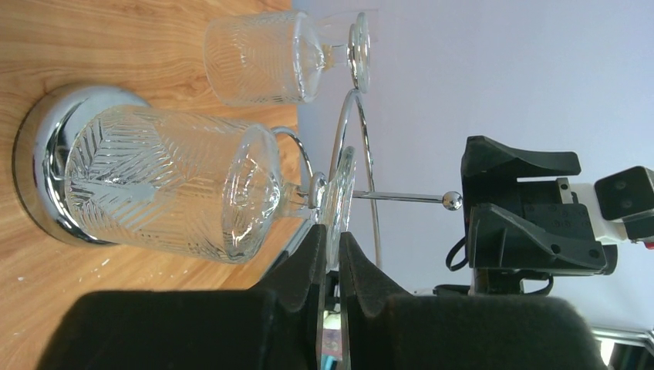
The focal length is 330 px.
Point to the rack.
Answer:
(401, 197)

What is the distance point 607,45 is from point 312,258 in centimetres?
88.7

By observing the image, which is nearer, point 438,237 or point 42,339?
point 42,339

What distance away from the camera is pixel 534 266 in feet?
0.902

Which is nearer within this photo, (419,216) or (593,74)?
(593,74)

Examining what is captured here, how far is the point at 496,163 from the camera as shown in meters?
0.293

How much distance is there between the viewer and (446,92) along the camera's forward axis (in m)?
0.801

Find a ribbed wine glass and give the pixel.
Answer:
(170, 182)

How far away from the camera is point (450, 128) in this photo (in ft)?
2.709

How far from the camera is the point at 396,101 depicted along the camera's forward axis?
835mm

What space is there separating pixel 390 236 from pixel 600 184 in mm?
673

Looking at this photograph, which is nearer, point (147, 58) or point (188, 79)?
point (147, 58)

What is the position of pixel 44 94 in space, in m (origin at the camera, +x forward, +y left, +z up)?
(0.251, 0.221, 0.072)

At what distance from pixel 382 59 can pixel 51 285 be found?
2.480 feet

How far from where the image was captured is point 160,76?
36.9cm

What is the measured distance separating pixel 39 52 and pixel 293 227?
0.597 meters

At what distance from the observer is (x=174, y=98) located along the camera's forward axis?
0.393 m

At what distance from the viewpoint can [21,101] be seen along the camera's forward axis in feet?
0.777

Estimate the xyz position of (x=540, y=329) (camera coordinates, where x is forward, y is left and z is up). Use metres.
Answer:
(0.031, -0.020, -0.013)
